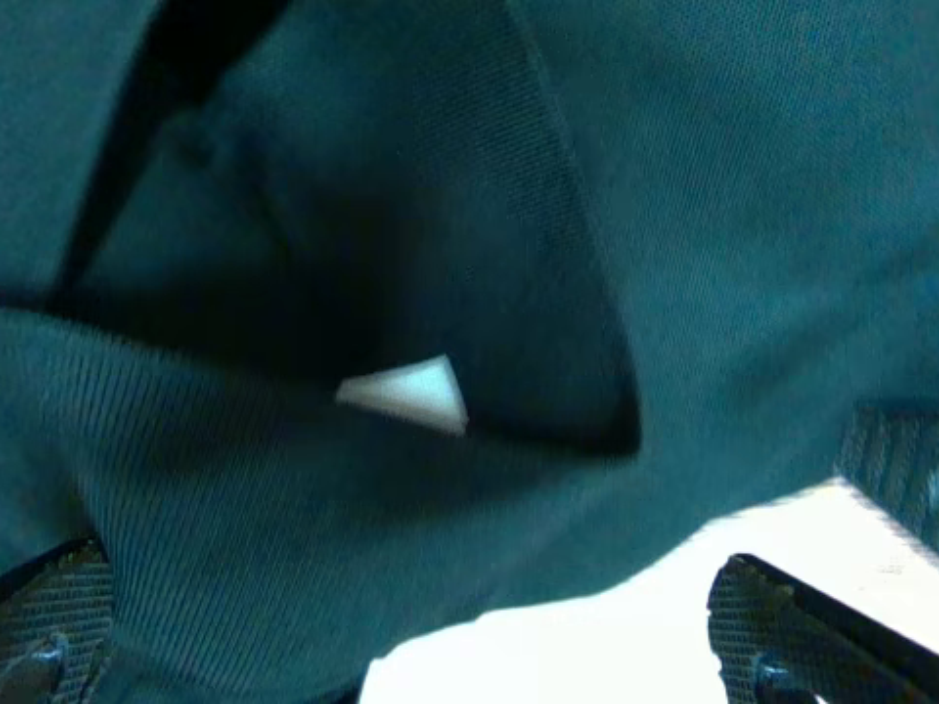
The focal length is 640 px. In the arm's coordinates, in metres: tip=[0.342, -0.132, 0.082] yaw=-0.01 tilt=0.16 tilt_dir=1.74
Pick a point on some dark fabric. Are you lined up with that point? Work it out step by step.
Dark fabric: at (628, 202)
Going straight down, the gripper lands at: (412, 526)
Error right in the image ~ 0.046 m
Error up in the image ~ 0.051 m
Image right, in the arm's axes = (cos(yaw), sin(yaw)) = (cos(-0.01), sin(-0.01)) = (1.000, -0.010)
Image up, in the arm's axes = (-sin(yaw), cos(yaw)) = (0.010, 1.000)
Move = error right * image right + error up * image up = 0.046 * (1.000, -0.010) + 0.051 * (0.010, 1.000) = (0.047, 0.051) m
Goal = tip + move = (0.342, -0.132) + (0.047, 0.051) = (0.389, -0.081) m
Distance to move = sqrt(0.047**2 + 0.051**2) = 0.069 m
Lined up (within 0.02 m)? 0.069 >= 0.02, so no
